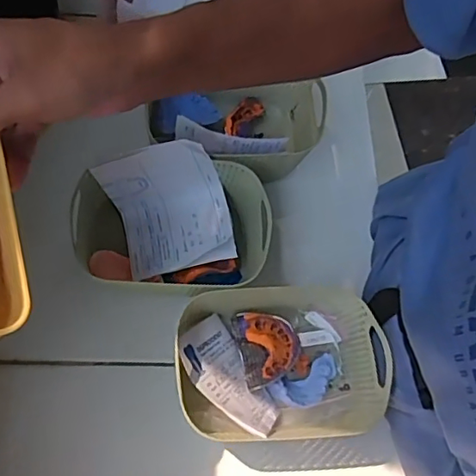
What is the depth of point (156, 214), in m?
0.441
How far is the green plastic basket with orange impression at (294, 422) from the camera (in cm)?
46.3
